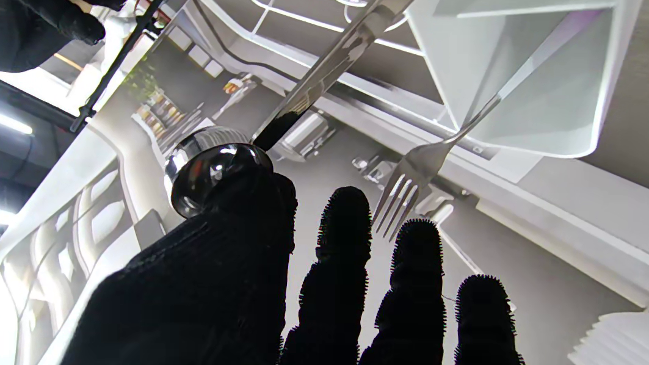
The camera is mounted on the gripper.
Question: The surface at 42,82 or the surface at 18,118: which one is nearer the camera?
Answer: That's the surface at 42,82.

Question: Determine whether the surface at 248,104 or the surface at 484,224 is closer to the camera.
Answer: The surface at 484,224 is in front.

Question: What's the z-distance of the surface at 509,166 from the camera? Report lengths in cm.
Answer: Its depth is about 39.4cm.

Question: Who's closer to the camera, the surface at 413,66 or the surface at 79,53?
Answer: Pretty sure it's the surface at 413,66.

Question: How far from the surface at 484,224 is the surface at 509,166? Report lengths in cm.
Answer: Roughly 7.9cm.

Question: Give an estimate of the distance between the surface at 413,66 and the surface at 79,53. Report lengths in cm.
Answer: Looks like 328.6cm.

